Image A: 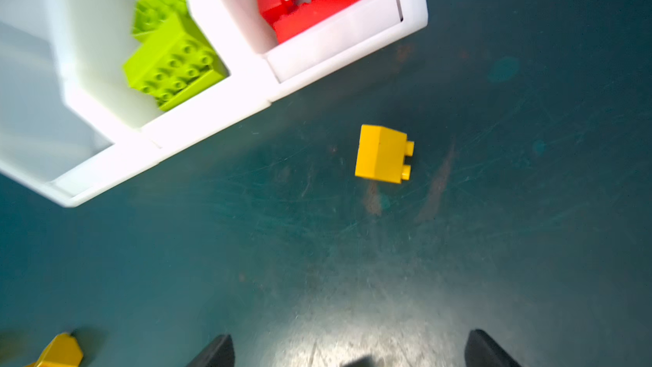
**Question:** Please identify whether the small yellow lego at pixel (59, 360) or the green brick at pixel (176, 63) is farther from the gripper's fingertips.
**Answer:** The small yellow lego

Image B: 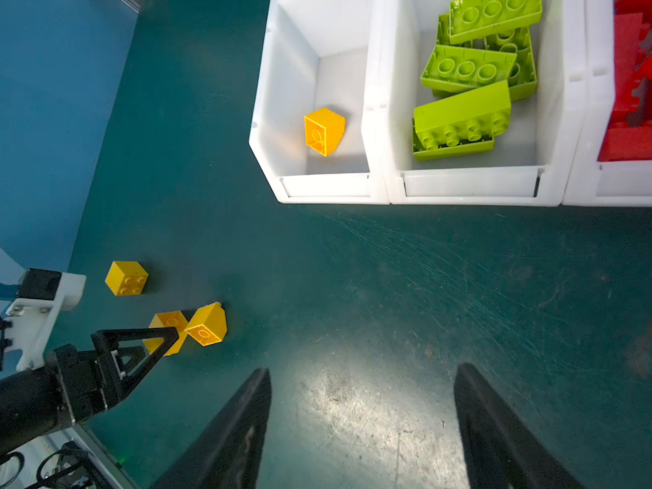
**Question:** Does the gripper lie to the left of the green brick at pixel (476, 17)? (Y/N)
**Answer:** Y

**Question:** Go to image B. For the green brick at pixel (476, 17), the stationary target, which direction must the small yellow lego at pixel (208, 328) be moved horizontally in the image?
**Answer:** Right

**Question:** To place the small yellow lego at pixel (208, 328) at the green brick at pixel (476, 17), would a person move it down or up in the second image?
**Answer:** Up

